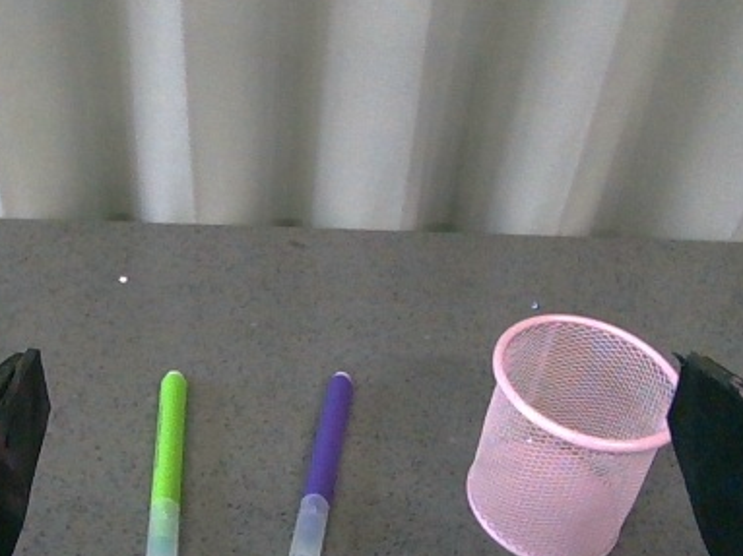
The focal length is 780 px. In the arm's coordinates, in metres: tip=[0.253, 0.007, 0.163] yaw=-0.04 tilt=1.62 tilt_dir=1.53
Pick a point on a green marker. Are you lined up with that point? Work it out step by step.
Green marker: pixel (163, 473)
Spot straight below the gripper: below the picture
Error right in the picture ≈ -0.065 m
Error up in the picture ≈ 0.230 m
Picture right, in the arm's axes = (cos(yaw), sin(yaw)) = (cos(-0.04), sin(-0.04)) = (0.999, -0.040)
Picture up, in the arm's axes = (-sin(yaw), cos(yaw)) = (0.040, 0.999)
Move = error right · picture right + error up · picture up = -0.065 · (0.999, -0.040) + 0.230 · (0.040, 0.999) = (-0.056, 0.232) m
Goal = tip + move = (0.253, 0.007) + (-0.056, 0.232) = (0.197, 0.239) m
Length of the move = √((-0.056)² + 0.232²) = 0.239 m
Lined up (within 0.02 m)? 0.239 ≥ 0.02, so no
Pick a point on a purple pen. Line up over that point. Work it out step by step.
Purple pen: pixel (321, 469)
Spot straight below the gripper: below the picture
Error right in the picture ≈ 0.020 m
Error up in the picture ≈ 0.239 m
Picture right, in the arm's axes = (cos(yaw), sin(yaw)) = (cos(-0.04), sin(-0.04)) = (0.999, -0.040)
Picture up, in the arm's axes = (-sin(yaw), cos(yaw)) = (0.040, 0.999)
Move = error right · picture right + error up · picture up = 0.020 · (0.999, -0.040) + 0.239 · (0.040, 0.999) = (0.030, 0.238) m
Goal = tip + move = (0.253, 0.007) + (0.030, 0.238) = (0.283, 0.245) m
Length of the move = √(0.030² + 0.238²) = 0.240 m
Already lined up (within 0.02 m)? 0.240 ≥ 0.02, so no
